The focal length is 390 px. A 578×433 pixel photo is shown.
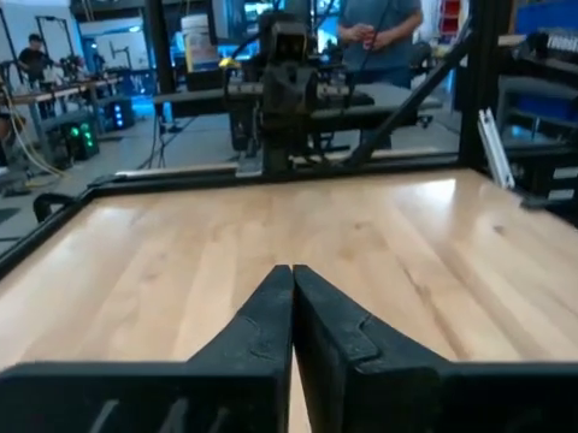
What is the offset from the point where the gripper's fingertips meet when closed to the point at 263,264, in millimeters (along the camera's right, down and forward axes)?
(-34, 37, 357)

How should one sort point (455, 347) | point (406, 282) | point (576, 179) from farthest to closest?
point (576, 179)
point (406, 282)
point (455, 347)

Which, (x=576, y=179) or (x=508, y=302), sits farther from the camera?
(x=576, y=179)

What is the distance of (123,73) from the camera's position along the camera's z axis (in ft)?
15.885

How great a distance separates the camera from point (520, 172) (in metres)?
0.757

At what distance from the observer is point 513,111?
3557mm

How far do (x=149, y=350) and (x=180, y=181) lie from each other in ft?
1.530

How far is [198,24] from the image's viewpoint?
1102mm

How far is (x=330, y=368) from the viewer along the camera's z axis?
0.239ft

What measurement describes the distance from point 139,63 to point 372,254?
5.291 metres

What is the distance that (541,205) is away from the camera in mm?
566

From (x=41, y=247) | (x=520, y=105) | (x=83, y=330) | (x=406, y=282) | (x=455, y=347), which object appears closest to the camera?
(x=455, y=347)

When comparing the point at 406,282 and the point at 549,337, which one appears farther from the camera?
the point at 406,282

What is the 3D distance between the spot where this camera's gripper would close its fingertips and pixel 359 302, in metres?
0.291

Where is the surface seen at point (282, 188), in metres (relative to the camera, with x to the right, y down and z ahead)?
(-0.014, -0.052, 0.721)

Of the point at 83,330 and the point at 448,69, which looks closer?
the point at 83,330

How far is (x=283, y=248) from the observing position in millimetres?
501

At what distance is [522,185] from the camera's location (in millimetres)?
762

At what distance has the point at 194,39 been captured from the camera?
1.106 m

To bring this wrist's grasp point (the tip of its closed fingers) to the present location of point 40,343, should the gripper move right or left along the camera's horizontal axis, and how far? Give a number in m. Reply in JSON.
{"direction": "left", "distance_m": 0.236}

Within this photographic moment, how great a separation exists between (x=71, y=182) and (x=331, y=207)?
381.8cm

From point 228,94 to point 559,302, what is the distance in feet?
1.470

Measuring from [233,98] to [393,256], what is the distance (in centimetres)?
30.3

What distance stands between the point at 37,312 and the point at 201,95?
786 mm

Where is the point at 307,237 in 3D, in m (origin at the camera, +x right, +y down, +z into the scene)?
(0.024, 0.028, 0.527)

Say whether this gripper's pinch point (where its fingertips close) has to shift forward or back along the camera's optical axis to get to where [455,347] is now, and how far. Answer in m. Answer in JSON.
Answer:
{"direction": "forward", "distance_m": 0.215}

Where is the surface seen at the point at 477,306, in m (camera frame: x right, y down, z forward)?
(0.174, 0.083, 0.372)
